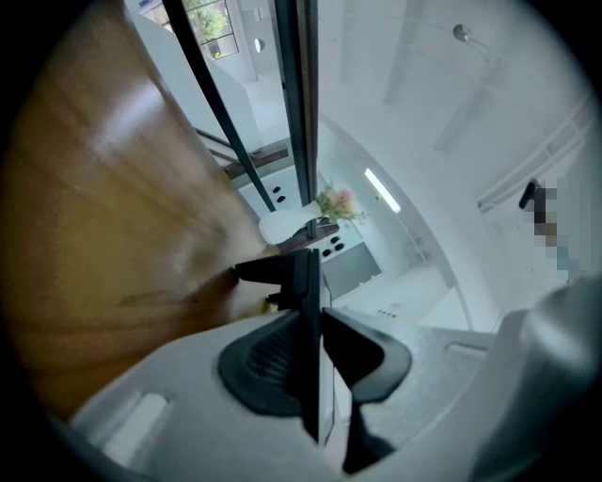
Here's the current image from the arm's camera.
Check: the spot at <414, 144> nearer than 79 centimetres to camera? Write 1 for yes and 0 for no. 0
